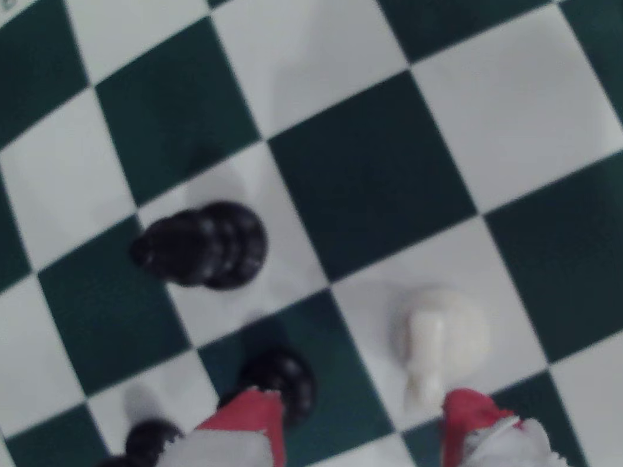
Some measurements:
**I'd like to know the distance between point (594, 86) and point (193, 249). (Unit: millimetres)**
They're about 91 mm apart.

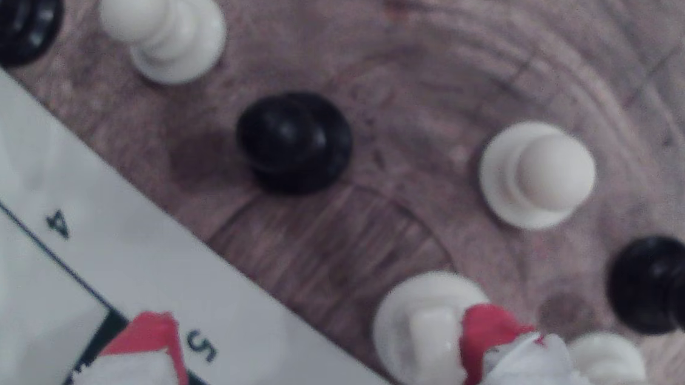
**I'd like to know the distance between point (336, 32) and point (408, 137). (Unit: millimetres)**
They're about 23 mm apart.

